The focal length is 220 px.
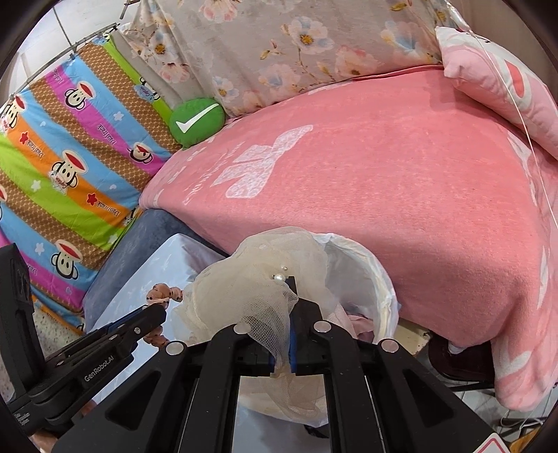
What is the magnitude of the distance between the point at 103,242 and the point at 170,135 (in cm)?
76.0

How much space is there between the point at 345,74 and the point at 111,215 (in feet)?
4.272

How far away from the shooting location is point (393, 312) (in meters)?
0.186

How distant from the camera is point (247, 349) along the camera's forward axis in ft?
0.249

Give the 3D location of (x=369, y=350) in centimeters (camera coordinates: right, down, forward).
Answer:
(3.6, 4.6, 7.2)

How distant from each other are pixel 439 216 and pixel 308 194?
0.200 meters

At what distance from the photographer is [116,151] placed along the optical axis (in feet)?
2.819

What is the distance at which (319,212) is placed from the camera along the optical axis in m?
0.298

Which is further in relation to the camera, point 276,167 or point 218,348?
point 276,167

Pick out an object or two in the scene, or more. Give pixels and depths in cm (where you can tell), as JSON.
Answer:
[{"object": "cream mesh scrunchie", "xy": [257, 296]}, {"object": "pink-blanketed bed", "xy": [401, 181], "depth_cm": 25.5}]

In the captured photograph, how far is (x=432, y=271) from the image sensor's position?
8.15 inches

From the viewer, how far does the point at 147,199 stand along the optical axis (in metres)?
0.970

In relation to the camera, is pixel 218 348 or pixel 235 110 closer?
pixel 218 348

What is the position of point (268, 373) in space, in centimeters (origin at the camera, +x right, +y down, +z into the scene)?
(-0.5, 5.4, 7.1)

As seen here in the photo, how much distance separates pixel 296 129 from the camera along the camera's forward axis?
0.530m

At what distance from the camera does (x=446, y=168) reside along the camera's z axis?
0.737ft

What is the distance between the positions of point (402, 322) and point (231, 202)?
0.431 m

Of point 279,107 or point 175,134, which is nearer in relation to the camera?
point 279,107
